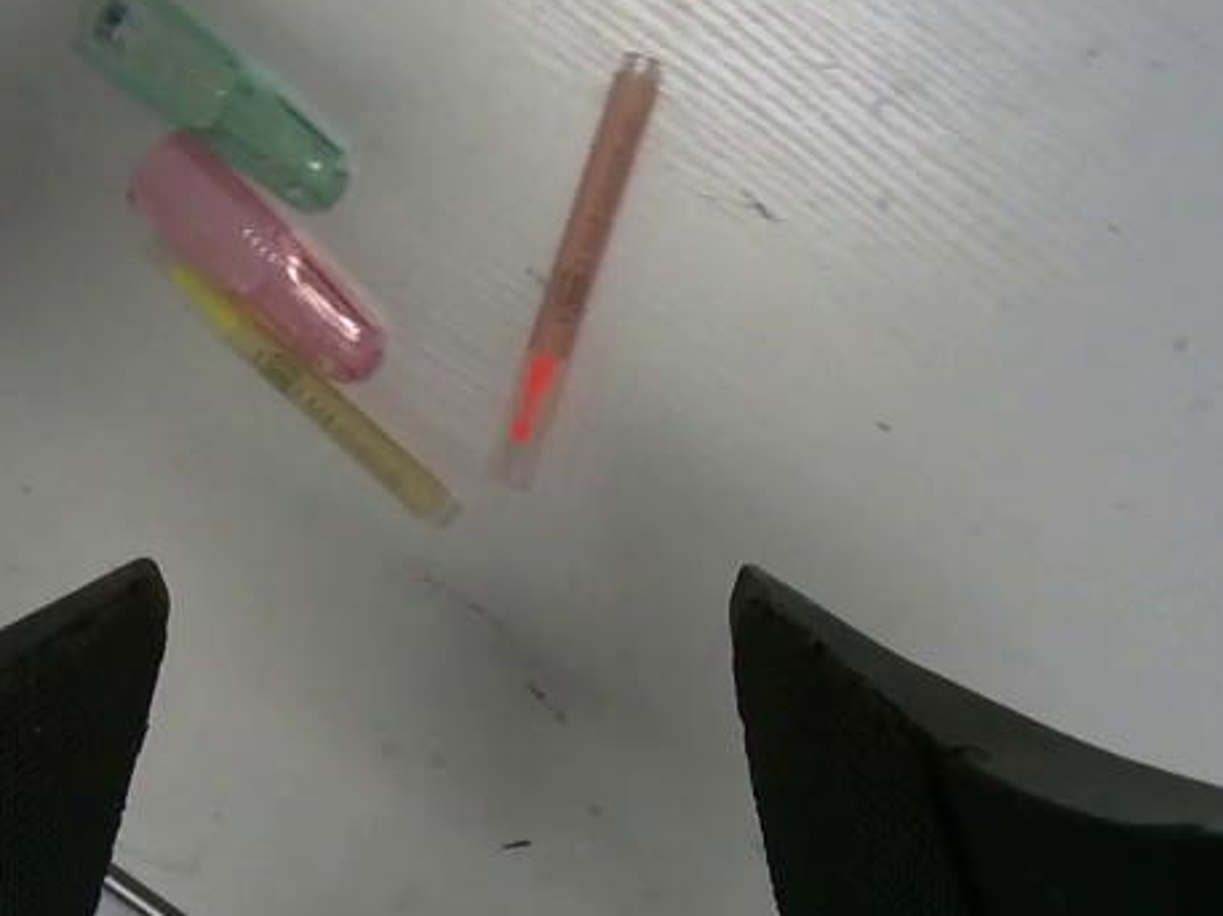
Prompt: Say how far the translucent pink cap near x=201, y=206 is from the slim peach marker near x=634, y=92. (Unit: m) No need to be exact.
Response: ~0.12 metres

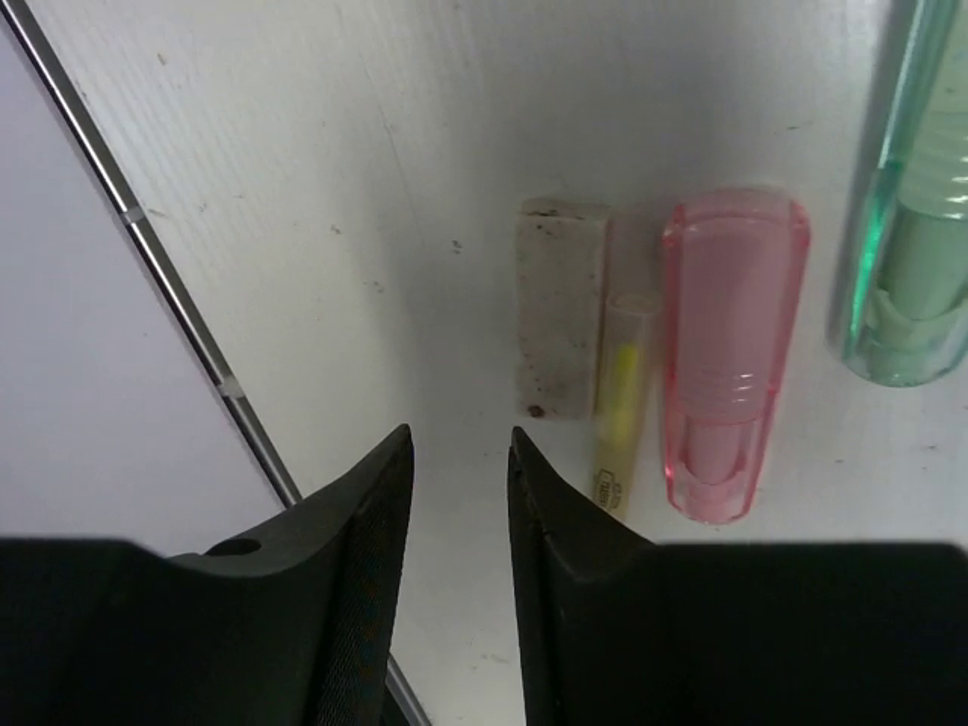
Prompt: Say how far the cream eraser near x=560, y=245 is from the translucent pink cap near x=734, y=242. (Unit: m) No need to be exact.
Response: ~0.03 metres

